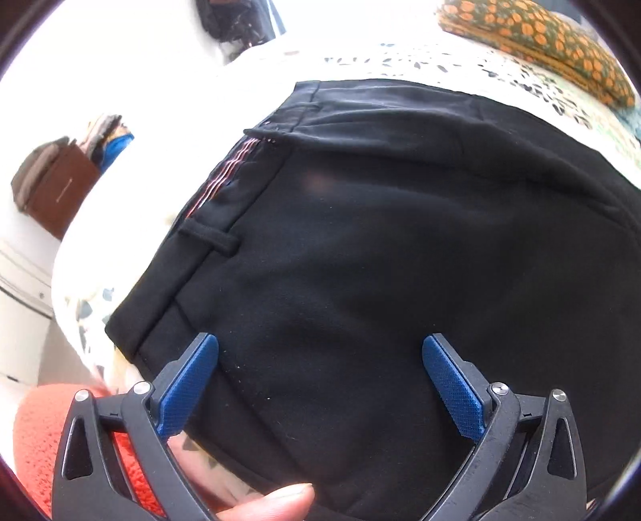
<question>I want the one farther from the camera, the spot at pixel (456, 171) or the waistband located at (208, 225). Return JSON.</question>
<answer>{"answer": "waistband located at (208, 225)"}</answer>
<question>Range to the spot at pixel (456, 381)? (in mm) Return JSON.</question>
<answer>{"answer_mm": 73}</answer>
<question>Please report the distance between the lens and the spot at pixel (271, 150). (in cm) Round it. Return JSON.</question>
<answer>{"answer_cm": 17}</answer>
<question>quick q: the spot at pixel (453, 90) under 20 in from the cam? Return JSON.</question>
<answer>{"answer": true}</answer>
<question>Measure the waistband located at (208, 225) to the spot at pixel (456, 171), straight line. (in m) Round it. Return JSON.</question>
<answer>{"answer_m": 0.16}</answer>
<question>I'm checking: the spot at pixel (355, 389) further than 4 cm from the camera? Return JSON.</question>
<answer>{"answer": true}</answer>
